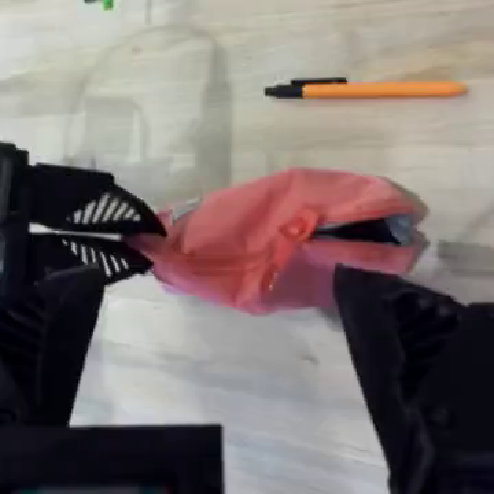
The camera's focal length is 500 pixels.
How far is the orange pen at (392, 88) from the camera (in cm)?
36.2
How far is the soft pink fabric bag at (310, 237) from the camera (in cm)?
34.4
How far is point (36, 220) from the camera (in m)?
0.337
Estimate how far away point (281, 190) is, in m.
0.351
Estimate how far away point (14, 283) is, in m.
0.320
